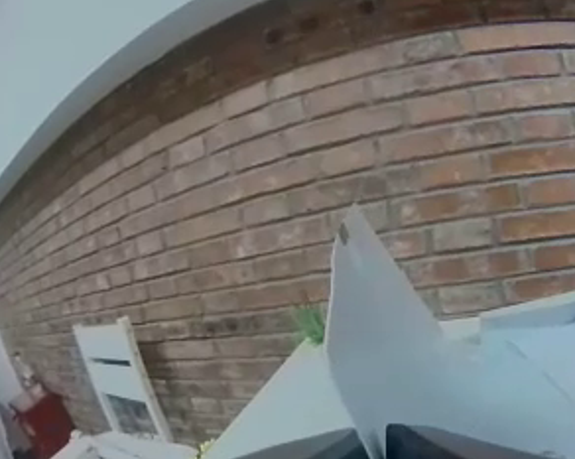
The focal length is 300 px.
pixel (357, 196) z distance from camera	0.541 meters
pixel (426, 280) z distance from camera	0.494 meters
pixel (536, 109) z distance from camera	0.386 meters
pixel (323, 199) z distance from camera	0.570 meters
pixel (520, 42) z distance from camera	0.388 meters
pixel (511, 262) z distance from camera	0.421 meters
